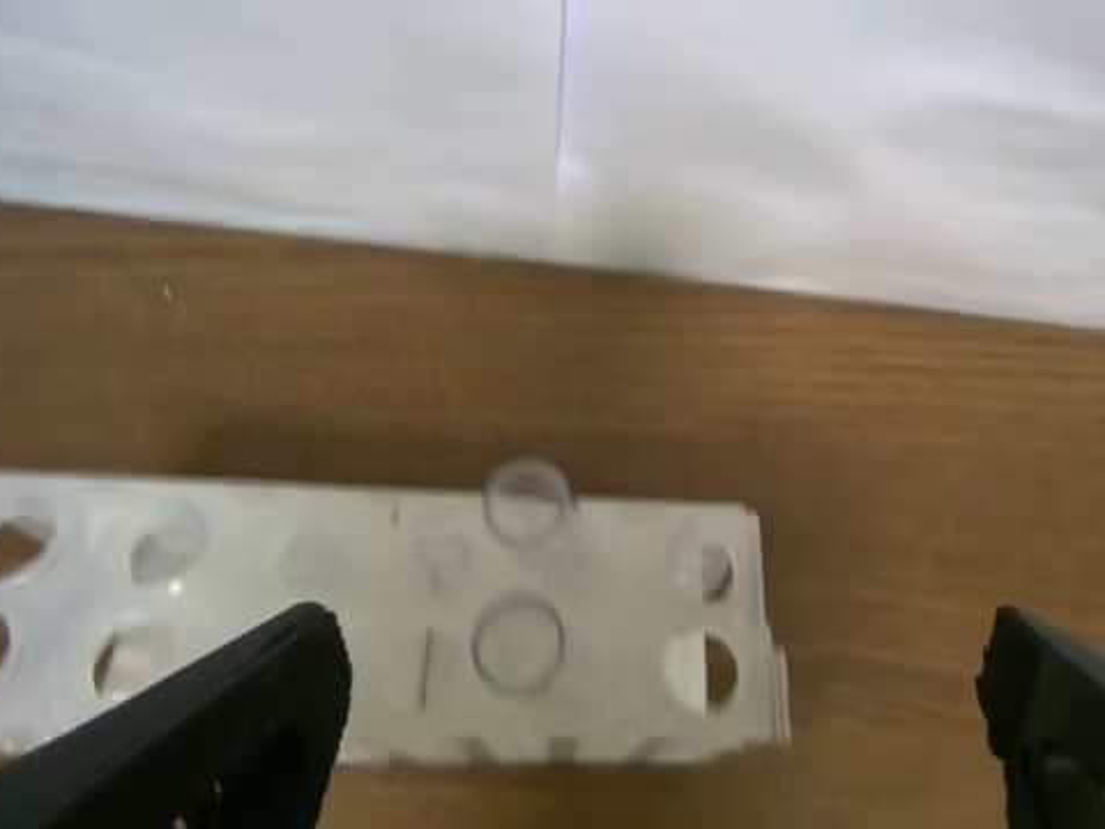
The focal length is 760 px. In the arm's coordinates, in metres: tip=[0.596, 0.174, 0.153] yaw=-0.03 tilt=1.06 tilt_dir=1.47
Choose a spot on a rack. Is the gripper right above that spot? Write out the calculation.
Rack: at (275, 574)
Where the gripper would land: (618, 740)
Gap right in the image ~ -0.077 m
Gap up in the image ~ 0.028 m
Image right, in the arm's axes = (cos(yaw), sin(yaw)) = (cos(-0.03), sin(-0.03)) = (1.000, -0.030)
Image up, in the arm's axes = (-sin(yaw), cos(yaw)) = (0.030, 1.000)
Move = gap right * image right + gap up * image up = -0.077 * (1.000, -0.030) + 0.028 * (0.030, 1.000) = (-0.076, 0.030) m
New position = tip + move = (0.596, 0.174) + (-0.076, 0.030) = (0.520, 0.204) m
Distance to move = sqrt((-0.076)**2 + 0.030**2) = 0.082 m
Lined up (within 0.02 m)? 0.082 >= 0.02, so no
